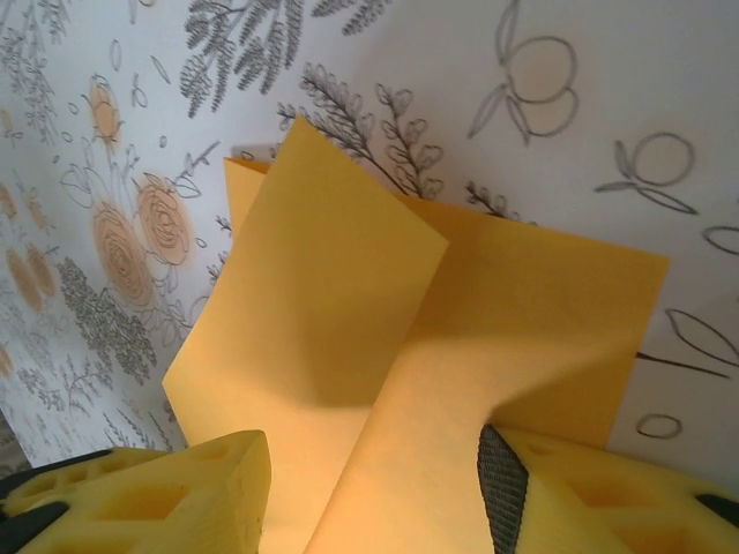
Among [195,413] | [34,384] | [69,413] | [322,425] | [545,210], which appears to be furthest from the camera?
[34,384]

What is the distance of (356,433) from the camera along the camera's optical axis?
104 millimetres

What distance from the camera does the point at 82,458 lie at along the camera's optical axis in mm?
187

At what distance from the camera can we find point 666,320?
0.212ft

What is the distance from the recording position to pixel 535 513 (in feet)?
0.228

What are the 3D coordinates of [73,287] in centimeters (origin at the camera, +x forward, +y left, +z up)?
(21.6, 14.5, -0.5)

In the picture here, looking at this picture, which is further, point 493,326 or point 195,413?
point 195,413

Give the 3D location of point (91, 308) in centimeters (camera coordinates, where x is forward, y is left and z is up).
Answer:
(21.1, 13.3, -1.5)

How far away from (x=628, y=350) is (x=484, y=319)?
0.078 feet

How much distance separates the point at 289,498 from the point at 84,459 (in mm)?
113

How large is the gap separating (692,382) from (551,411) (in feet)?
0.076

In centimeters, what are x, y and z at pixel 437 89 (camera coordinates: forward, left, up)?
(7.3, -1.0, 3.1)

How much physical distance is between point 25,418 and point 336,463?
0.474m

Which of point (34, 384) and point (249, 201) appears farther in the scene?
point (34, 384)

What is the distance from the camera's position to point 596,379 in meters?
0.074

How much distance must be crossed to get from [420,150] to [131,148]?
103 mm

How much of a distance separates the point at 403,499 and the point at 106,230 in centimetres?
14.3

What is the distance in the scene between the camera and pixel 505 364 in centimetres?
8.4

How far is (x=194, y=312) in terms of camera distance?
0.491 feet

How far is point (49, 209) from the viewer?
19.9 cm

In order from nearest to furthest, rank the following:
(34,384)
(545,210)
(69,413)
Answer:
(545,210)
(69,413)
(34,384)

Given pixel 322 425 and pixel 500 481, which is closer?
pixel 500 481

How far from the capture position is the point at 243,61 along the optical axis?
0.097m
